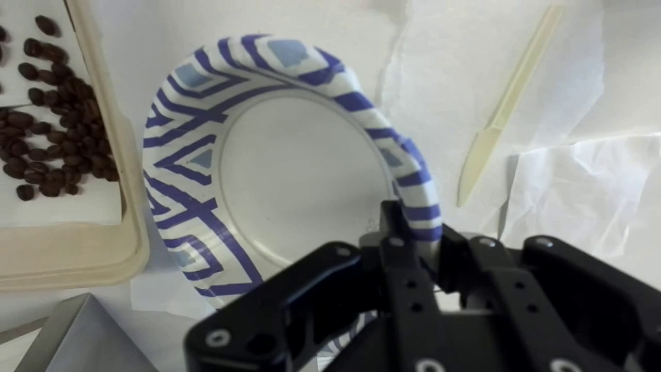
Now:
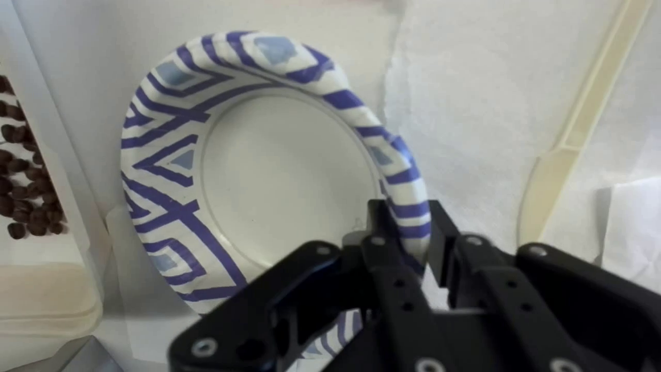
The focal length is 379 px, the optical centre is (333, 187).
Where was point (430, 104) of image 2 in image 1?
[413, 93]
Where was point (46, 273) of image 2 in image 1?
[55, 233]
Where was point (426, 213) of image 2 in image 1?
moved
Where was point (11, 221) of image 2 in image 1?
[22, 183]
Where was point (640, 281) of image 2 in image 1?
[528, 217]
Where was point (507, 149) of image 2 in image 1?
[459, 127]
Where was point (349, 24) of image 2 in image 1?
[363, 28]
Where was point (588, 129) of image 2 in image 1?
[508, 116]
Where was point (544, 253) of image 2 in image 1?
on the gripper
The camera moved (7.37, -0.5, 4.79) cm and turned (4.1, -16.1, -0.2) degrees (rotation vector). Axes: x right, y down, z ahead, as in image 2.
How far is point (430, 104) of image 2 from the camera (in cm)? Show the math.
Match in image 1: (413, 93)
Lens distortion: small
Without the rotation = (413, 93) rotated by (-4.1, 16.1, 0.2) degrees = (533, 114)
Shift in x = 533 - 430 = 103 px
Pixels from centre = 533 - 333 = 200 px
Depth = (focal length * move right - pixels from centre * move ahead) / shift = (379 * 7.37 - 200 * 4.79) / 103 = (2793.23 - 958) / 103 = 1835.23 / 103 = 17.8 cm
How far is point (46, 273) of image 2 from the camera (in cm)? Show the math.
Match in image 1: (55, 233)
Lens distortion: small
Without the rotation = (55, 233) rotated by (-4.1, 16.1, 0.2) degrees = (192, 252)
Shift in x = 192 - 46 = 146 px
Pixels from centre = 192 - 333 = -141 px
Depth = (focal length * move right - pixels from centre * move ahead) / shift = (379 * 7.37 - (-141) * 4.79) / 146 = (2793.23 - (-675.39)) / 146 = 3468.62 / 146 = 23.8 cm
